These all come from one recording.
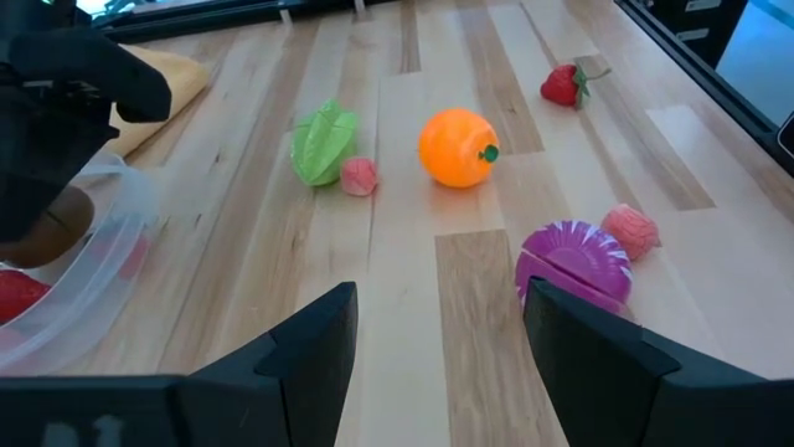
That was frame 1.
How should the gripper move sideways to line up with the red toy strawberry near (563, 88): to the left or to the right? right
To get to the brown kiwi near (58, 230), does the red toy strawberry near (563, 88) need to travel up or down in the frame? down
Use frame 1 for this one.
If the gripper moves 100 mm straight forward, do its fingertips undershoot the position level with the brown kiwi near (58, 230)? Yes
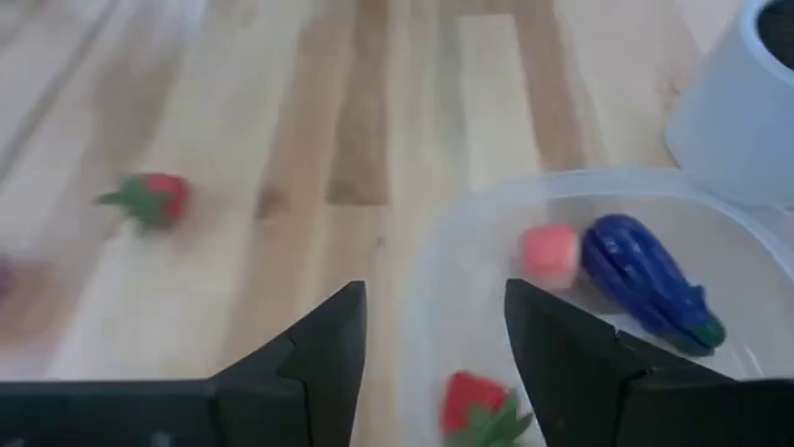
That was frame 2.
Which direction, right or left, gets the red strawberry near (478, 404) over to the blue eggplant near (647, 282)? right
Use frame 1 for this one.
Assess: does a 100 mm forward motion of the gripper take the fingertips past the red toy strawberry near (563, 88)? No
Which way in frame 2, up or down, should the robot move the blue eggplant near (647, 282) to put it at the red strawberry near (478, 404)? down
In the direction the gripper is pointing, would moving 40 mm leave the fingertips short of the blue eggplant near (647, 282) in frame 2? Yes
